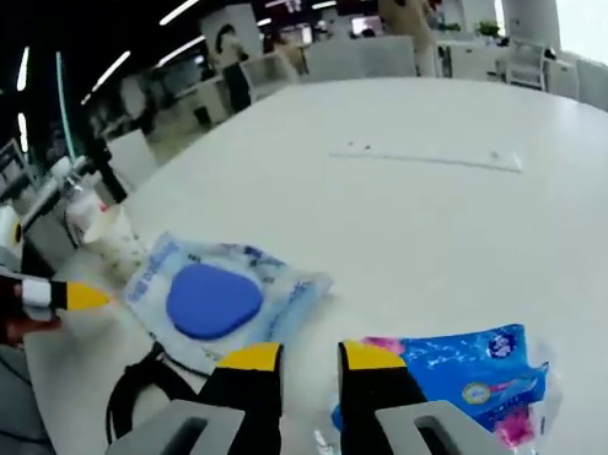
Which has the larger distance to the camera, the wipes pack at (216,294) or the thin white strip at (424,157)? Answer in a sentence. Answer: The thin white strip is deeper.
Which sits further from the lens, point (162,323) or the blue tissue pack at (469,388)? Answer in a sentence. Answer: The more distant is point (162,323).
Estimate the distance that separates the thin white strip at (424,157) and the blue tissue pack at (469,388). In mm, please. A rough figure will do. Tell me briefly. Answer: approx 293 mm
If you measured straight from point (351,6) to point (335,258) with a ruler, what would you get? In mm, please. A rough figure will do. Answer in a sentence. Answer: I get 3501 mm.
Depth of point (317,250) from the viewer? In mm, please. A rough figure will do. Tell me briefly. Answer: Looks like 245 mm.
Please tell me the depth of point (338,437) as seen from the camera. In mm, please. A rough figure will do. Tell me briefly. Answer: 119 mm, roughly.
